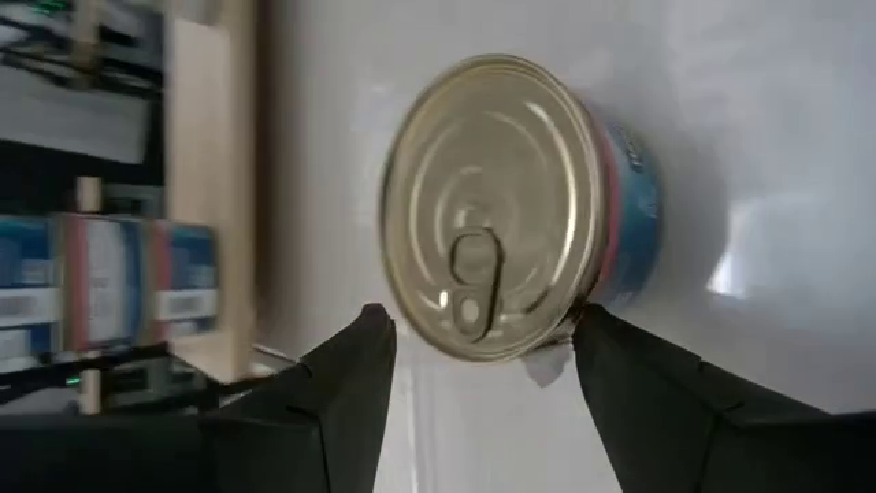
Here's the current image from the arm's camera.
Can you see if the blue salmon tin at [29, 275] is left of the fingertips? Yep
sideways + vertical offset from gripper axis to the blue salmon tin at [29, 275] Left by 9.4in / down by 1.6in.
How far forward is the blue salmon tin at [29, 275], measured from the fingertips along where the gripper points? Approximately 4.9in.
